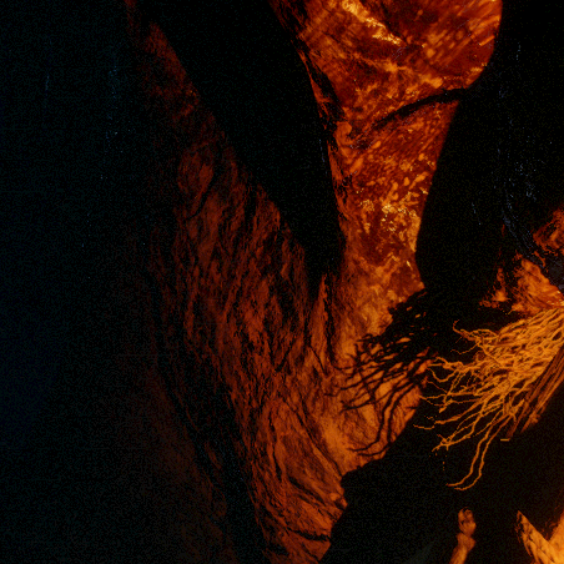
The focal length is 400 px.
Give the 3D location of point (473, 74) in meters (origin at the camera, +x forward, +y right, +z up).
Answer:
(1.35, 0.63, 0.68)

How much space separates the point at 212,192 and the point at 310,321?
1.30m

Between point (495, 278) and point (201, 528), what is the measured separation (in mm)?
3517

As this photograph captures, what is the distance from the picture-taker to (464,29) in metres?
1.21

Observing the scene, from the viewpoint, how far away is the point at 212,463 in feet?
11.1

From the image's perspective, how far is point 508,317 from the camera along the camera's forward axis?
4.84 feet

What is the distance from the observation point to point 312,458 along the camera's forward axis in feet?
7.98

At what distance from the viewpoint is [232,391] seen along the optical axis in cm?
292

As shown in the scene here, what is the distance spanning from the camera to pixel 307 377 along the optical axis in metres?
2.42

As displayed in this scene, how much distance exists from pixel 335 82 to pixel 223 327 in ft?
6.49

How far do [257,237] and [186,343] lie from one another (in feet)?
3.71

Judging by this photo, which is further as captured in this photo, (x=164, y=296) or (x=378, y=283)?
(x=164, y=296)

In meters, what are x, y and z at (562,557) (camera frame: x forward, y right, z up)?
(1.10, 0.86, -0.84)

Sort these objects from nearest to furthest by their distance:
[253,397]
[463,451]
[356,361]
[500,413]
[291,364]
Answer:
1. [500,413]
2. [463,451]
3. [356,361]
4. [291,364]
5. [253,397]

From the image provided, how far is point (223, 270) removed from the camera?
3.02 m

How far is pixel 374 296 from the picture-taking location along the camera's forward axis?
80.6 inches

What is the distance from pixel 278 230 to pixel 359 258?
2.78ft

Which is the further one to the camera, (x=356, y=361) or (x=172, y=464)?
(x=172, y=464)

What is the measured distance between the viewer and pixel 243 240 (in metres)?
2.90

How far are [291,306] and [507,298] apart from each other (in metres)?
1.40

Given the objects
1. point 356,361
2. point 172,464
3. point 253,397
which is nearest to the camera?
point 356,361

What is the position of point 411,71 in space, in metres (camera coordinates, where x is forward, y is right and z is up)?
(1.35, 0.43, 0.68)

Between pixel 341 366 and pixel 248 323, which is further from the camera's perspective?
pixel 248 323
